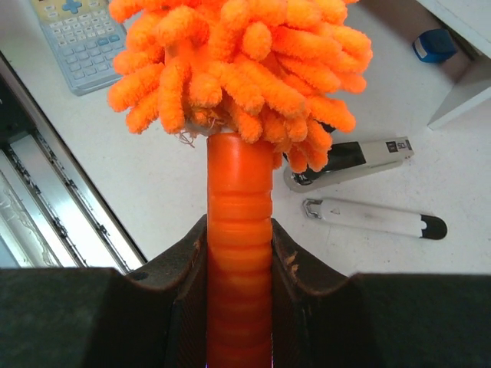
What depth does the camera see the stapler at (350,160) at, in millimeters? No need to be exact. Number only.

309

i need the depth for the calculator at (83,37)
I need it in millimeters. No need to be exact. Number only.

338

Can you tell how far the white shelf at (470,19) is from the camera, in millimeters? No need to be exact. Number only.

298

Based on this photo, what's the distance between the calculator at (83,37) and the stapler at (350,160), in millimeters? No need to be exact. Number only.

322

